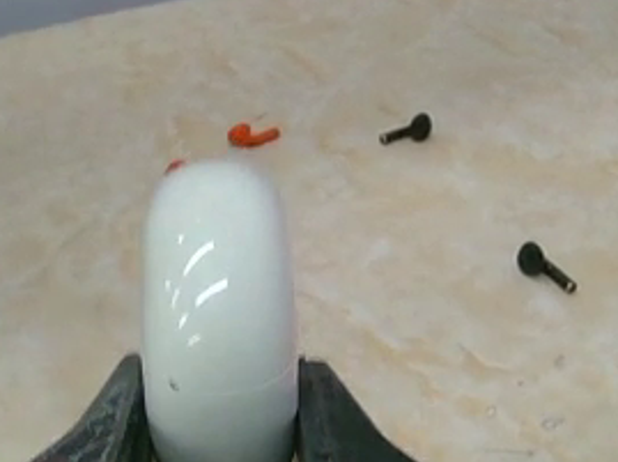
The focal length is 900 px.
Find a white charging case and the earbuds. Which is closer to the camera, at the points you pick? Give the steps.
White charging case: at (219, 320), depth ≈ 11.3 cm
Earbuds: at (545, 265), depth ≈ 44.7 cm
Compare the depths: 11.3 < 44.7
Closer: white charging case
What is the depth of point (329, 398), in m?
0.12
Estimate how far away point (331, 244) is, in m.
0.47
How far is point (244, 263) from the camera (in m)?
0.12
